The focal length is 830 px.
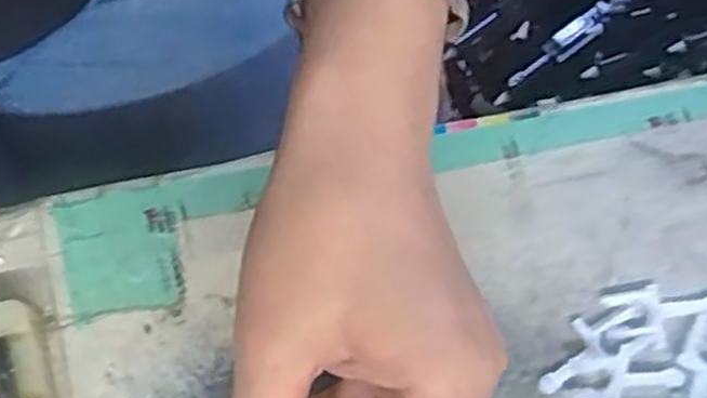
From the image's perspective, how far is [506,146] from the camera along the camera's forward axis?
0.308 meters

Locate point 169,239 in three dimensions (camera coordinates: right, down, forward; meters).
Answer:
(-0.066, 0.014, 0.287)

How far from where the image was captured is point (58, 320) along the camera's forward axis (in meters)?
0.278

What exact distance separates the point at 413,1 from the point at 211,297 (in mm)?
121

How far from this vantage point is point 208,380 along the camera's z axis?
279 mm

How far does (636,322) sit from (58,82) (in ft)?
0.884

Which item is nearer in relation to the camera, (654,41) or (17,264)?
(17,264)

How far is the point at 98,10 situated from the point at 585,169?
222 millimetres

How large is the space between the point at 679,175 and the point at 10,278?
24.0 centimetres

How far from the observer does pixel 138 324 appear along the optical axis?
0.921 ft

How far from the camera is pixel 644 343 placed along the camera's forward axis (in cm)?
29.8

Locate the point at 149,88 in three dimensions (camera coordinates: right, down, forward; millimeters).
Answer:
(-97, -52, 386)

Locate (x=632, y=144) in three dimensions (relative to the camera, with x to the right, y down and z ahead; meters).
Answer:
(0.097, -0.018, 0.315)

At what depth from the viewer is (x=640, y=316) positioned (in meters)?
0.300

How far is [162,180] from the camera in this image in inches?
11.38

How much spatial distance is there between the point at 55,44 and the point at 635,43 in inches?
16.09

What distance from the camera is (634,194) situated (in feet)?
1.021

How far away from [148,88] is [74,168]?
10.2 centimetres

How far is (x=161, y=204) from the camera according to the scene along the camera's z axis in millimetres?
289
